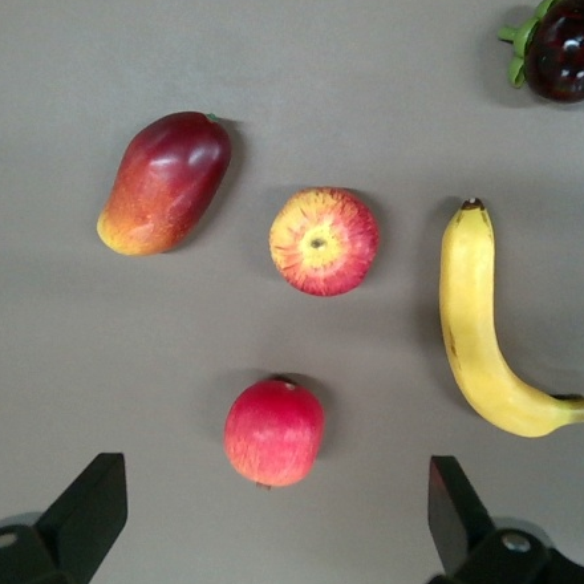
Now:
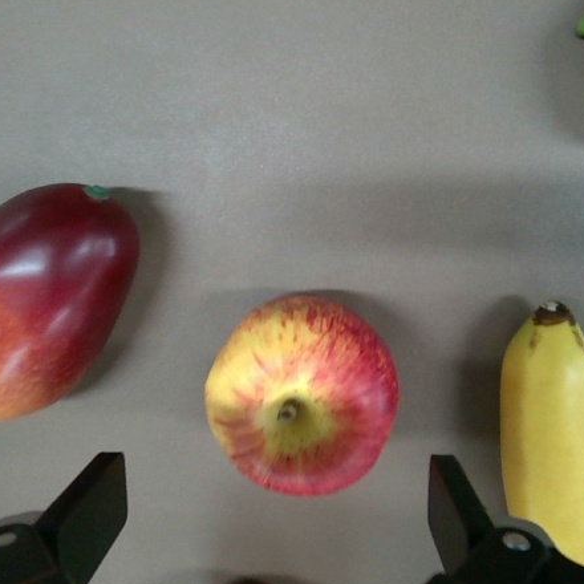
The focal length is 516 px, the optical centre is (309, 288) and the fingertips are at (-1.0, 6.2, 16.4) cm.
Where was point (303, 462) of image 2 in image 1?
[323, 271]
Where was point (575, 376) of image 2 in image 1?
[481, 240]
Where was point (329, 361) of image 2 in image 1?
[341, 215]
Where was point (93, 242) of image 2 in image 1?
[208, 146]
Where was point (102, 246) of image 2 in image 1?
[213, 149]
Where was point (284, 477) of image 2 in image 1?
[312, 280]
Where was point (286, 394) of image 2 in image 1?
[317, 232]
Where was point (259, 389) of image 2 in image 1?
[302, 228]
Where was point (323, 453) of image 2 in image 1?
[334, 266]
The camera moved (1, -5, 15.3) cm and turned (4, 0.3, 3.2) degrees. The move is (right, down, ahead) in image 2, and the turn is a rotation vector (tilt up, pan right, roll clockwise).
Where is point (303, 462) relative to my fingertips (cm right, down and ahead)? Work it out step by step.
Same point in image 1: (323, 271)
Lens distortion: small
Corrected for the turn = (323, 271) rotated by (-4, -0.3, -3.2) degrees = (320, 306)
Disparity in y = 306 - 462 = -156 px
Pixels from centre = 306 - 288 = 18 px
Depth = (focal length · move down - pixels from centre · move ahead) / disparity = (516 · (-5) - 18 · 15.3) / (-156) = (-2580 - 275.4) / (-156) = -2855.4 / (-156) = 18.3 cm
Right of the camera = (x - centre x) · depth / focal length = (303 - 309) · 18.3 / 516 = -0.2 cm
Down from the camera = (y - centre y) · depth / focal length = (462 - 288) · 18.3 / 516 = 6.2 cm
Offset = (right, down, depth) - fingertips = (-0.2, 6.2, 18.3) - (-1.0, 6.2, 16.4) = (0.8, 0.0, 1.9) cm
Is that point where the fingertips would close? no
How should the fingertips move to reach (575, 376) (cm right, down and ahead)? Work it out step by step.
Same point in image 1: (481, 240)
Lens distortion: small
Corrected for the turn = (481, 240) rotated by (-4, -0.3, -3.2) degrees = (475, 267)
Disparity in y = 267 - 376 = -109 px
Pixels from centre = 267 - 288 = -21 px
Depth = (focal length · move down - pixels from centre · move ahead) / disparity = (516 · (-5) - (-21) · 15.3) / (-109) = (-2580 - (-321.3)) / (-109) = -2258.7 / (-109) = 20.7 cm
Right of the camera = (x - centre x) · depth / focal length = (575 - 309) · 20.7 / 516 = 10.7 cm
Down from the camera = (y - centre y) · depth / focal length = (376 - 288) · 20.7 / 516 = 3.5 cm
Offset = (right, down, depth) - fingertips = (10.7, 3.5, 20.7) - (-1.0, 6.2, 16.4) = (11.7, -2.7, 4.3) cm
Is that point where the fingertips would close? no
